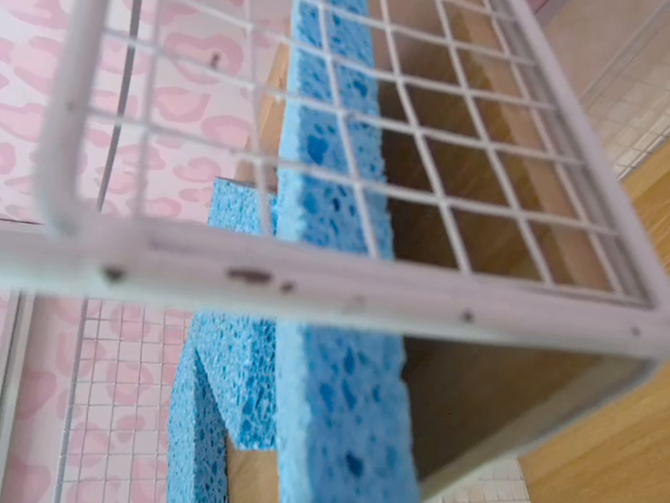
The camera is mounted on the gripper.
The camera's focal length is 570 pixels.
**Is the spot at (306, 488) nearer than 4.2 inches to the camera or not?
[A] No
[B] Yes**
B

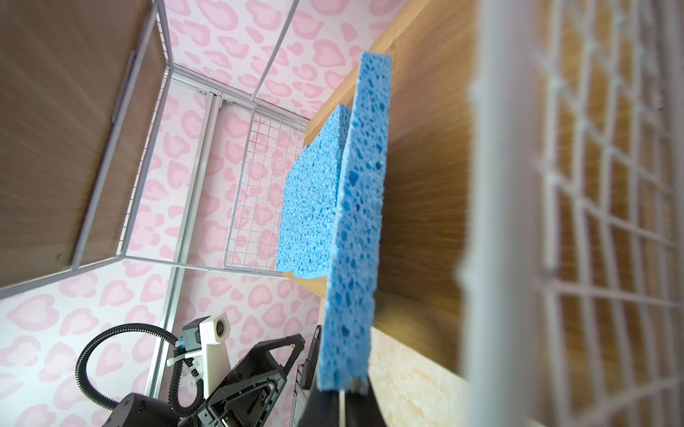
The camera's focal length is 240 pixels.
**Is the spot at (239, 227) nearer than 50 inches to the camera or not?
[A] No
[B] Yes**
B

